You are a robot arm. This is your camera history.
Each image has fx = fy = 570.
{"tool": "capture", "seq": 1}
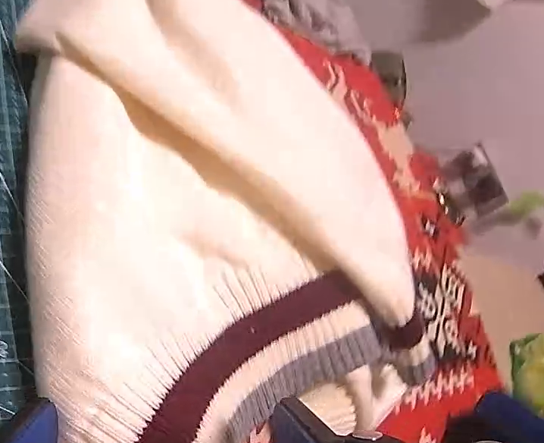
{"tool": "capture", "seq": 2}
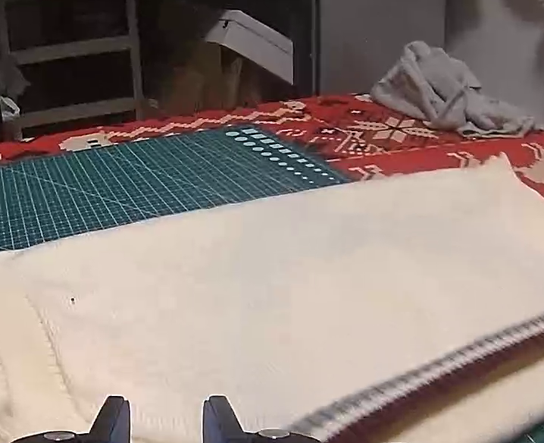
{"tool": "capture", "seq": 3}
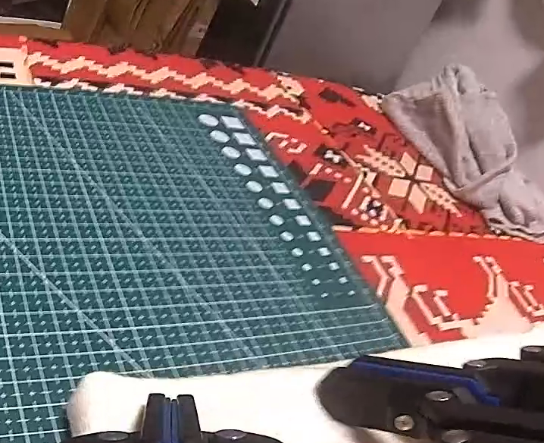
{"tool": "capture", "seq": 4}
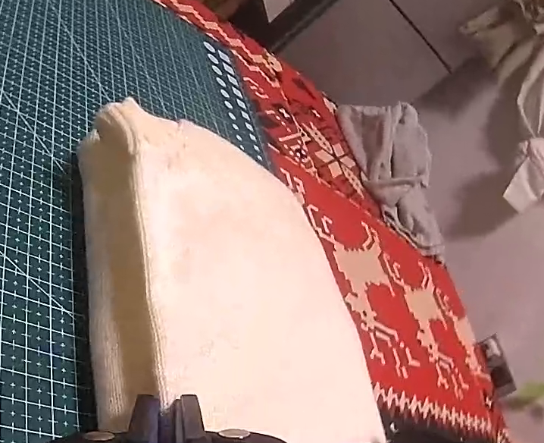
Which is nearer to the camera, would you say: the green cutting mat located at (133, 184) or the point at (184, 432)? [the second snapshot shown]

The point at (184, 432)

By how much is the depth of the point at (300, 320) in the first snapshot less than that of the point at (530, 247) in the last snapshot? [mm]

1291 mm

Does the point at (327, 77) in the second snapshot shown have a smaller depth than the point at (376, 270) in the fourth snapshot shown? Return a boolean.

False

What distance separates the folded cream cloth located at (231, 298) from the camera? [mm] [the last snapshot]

206 mm

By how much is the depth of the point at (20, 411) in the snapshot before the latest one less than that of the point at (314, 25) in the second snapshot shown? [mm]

1460 mm

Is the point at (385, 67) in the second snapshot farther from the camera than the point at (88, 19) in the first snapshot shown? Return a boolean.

True

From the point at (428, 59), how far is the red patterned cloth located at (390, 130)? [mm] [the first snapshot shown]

1116 mm

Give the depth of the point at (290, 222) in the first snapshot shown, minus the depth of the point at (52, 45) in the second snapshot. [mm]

-1414 mm

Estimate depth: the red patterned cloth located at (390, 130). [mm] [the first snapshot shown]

505 mm

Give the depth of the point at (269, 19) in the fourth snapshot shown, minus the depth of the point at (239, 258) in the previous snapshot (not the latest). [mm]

1365 mm

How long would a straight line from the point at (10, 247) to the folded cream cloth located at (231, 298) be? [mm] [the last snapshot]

85 mm

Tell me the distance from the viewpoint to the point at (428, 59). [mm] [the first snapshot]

1502 mm

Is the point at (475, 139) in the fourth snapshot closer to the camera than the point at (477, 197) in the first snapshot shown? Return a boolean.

False

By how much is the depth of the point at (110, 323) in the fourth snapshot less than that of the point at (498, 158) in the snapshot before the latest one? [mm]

285 mm

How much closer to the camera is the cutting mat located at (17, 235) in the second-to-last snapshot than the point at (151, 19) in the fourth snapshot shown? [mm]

212 mm

